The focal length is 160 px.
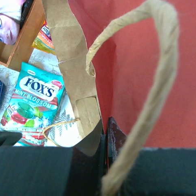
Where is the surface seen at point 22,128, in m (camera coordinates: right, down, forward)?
(-0.165, 0.068, 0.366)

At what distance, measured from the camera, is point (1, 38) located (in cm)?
35.4

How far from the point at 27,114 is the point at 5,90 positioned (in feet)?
0.39

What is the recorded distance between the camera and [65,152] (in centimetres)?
3.6

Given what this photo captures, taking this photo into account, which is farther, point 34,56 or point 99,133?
point 34,56

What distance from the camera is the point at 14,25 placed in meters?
0.35

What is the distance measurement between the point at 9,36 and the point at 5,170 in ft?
1.28

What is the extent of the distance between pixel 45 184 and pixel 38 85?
377mm

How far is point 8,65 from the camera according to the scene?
37.3cm

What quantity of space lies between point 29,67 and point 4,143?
0.22 meters

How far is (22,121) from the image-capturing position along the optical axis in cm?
36.7

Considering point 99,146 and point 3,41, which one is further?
point 3,41

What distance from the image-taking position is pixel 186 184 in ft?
0.10

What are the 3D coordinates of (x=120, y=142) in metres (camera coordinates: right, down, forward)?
(0.012, 0.024, 0.086)

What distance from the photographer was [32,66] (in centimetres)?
39.4

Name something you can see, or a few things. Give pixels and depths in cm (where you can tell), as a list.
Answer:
- orange packet (45, 38): 38.0 cm
- string handle (156, 90)

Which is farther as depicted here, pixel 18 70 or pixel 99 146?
pixel 18 70

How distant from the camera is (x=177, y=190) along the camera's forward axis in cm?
2.9
